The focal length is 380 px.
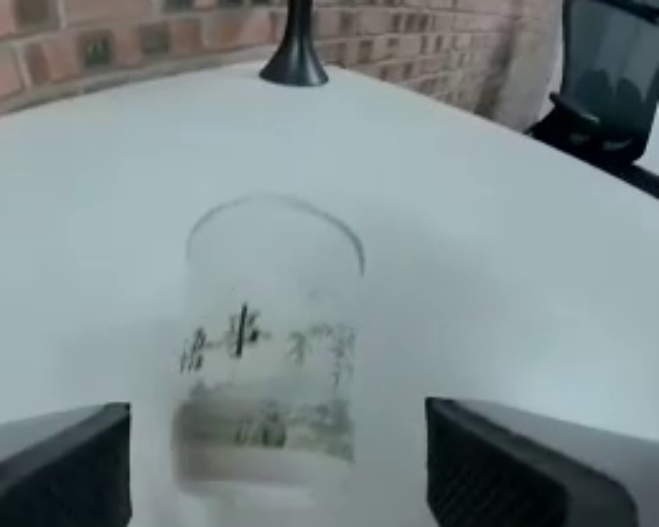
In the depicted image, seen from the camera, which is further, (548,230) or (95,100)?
(95,100)

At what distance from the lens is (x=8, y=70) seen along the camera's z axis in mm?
290

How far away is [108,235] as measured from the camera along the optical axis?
21.2 centimetres

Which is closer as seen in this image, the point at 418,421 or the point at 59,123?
the point at 418,421

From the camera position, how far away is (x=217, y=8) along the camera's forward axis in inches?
17.52

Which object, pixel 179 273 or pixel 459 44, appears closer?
pixel 179 273

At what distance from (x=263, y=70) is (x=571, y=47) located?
4.296ft

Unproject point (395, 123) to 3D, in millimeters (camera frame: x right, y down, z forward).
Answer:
(76, -154, 411)

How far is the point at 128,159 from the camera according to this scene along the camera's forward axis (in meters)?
0.280

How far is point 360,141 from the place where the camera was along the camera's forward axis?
360 millimetres

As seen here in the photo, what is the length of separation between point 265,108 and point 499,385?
1.144 feet

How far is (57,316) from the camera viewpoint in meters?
0.163

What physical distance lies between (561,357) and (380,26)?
0.772 metres

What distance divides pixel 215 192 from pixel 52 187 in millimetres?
126

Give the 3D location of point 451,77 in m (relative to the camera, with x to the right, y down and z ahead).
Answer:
(0.407, -0.590, 1.151)

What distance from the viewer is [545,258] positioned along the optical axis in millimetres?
261

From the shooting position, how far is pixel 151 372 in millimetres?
154
